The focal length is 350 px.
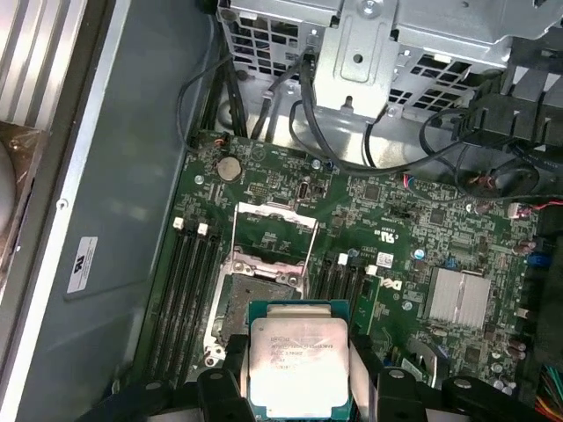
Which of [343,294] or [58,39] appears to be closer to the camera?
[343,294]

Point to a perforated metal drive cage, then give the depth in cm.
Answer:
[370, 44], 22.1 cm

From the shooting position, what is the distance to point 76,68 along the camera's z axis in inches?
5.97

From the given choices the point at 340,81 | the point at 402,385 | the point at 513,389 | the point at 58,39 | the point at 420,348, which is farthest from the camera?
the point at 58,39

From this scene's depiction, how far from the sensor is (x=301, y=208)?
297mm

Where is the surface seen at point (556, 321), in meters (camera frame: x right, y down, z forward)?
(0.207, 0.080, 0.258)

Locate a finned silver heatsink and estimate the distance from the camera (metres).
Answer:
(456,299), 0.279 metres

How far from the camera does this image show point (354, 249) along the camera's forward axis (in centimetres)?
29.2

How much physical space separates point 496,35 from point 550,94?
5.2cm

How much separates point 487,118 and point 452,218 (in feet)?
0.318

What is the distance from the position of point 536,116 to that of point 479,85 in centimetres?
4.3

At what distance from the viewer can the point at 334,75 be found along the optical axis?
0.220 meters

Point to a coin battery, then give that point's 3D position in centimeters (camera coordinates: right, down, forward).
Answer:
[230, 167], at (-4.1, -4.0, 29.4)

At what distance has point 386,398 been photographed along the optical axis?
0.095 m

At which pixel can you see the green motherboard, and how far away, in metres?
(397, 220), 0.295 metres

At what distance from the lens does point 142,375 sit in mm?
286

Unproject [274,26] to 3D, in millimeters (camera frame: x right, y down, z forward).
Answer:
(-4, -129, 238)

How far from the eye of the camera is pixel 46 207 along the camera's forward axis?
0.148m

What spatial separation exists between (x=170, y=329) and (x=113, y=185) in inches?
5.63

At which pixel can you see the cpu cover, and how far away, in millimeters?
(262, 267), 285 millimeters

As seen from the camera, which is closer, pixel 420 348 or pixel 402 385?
pixel 402 385

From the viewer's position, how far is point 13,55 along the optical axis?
0.338 m
